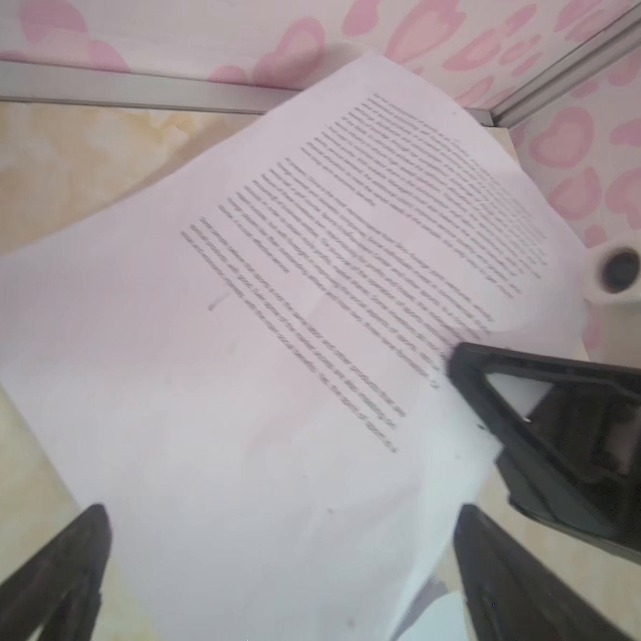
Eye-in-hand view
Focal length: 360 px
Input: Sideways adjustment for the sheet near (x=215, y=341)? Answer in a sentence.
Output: Measured sideways from the fingers, the position of the sheet is 2.9 cm to the left.
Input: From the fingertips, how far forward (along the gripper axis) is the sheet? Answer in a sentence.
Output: The approach depth from the fingertips to the sheet is about 8.3 cm.
